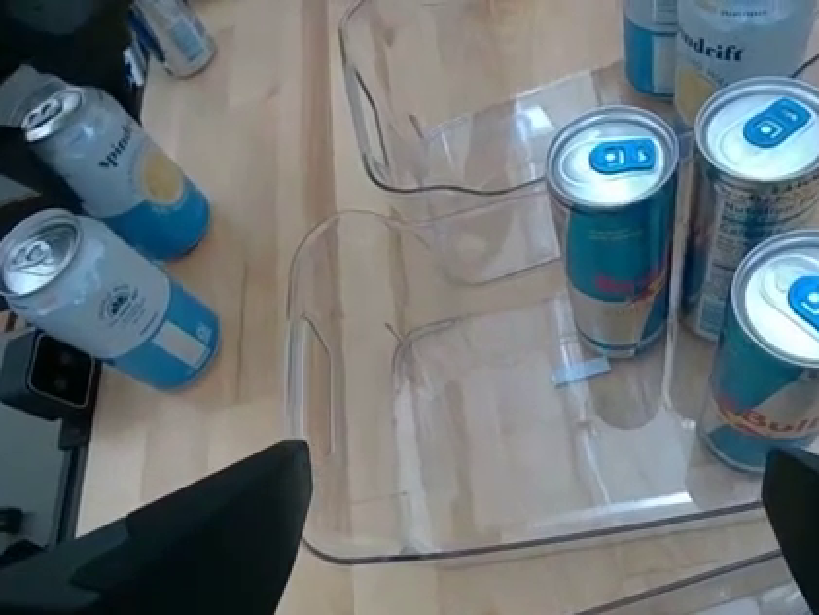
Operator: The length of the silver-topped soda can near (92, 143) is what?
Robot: About 12.8 cm.
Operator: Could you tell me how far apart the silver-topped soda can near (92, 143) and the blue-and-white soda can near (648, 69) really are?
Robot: roughly 34.1 cm
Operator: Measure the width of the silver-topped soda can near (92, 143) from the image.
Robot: Close to 5.9 cm.
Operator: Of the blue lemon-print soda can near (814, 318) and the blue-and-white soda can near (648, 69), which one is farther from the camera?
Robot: The blue-and-white soda can is the farther one.
